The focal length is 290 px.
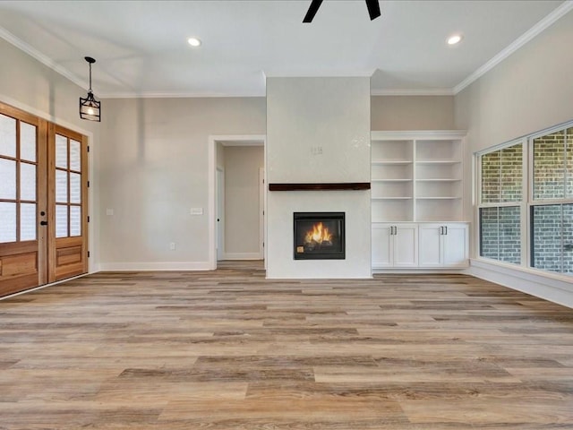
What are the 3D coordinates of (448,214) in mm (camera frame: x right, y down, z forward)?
(2778, -8, 4992)

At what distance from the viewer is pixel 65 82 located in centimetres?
436

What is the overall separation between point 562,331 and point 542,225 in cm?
157

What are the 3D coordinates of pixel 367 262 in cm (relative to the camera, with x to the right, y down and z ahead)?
(121, 72, 438)

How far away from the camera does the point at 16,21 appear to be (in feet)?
10.4

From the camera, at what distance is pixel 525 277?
11.8 feet

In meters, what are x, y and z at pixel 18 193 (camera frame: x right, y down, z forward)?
(-3.31, -0.26, 3.60)

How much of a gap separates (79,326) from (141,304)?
0.68 m

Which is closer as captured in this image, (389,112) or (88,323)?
(88,323)

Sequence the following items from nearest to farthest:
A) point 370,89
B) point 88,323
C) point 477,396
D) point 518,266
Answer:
point 477,396 < point 88,323 < point 518,266 < point 370,89

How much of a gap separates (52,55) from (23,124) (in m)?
1.02

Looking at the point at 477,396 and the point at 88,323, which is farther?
the point at 88,323

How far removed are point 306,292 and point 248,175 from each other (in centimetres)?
371

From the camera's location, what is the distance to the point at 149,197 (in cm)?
513

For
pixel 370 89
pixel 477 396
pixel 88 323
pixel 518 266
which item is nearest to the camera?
pixel 477 396

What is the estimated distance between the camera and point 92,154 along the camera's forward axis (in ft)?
16.3

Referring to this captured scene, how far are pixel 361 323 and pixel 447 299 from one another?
4.53ft

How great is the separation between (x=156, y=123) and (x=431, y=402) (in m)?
5.36

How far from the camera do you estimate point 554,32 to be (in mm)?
3135

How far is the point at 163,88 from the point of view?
4871 mm

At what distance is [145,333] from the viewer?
7.84ft

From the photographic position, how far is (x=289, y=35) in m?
3.43
